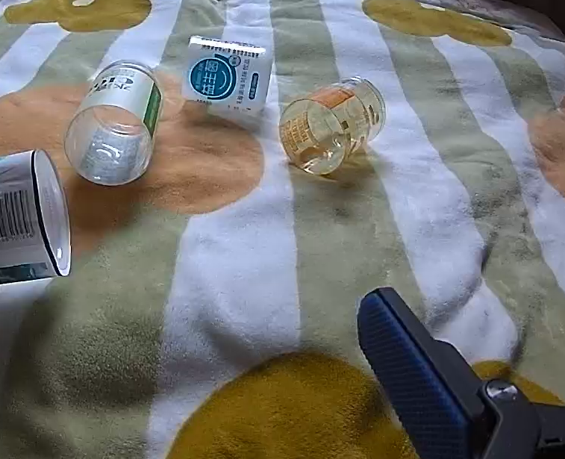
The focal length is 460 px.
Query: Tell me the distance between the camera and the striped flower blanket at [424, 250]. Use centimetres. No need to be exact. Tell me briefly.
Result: 29cm or so.
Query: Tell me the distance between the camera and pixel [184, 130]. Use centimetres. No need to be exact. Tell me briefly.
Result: 38cm or so.
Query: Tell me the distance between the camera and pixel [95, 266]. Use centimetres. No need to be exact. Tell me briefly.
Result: 25cm or so.
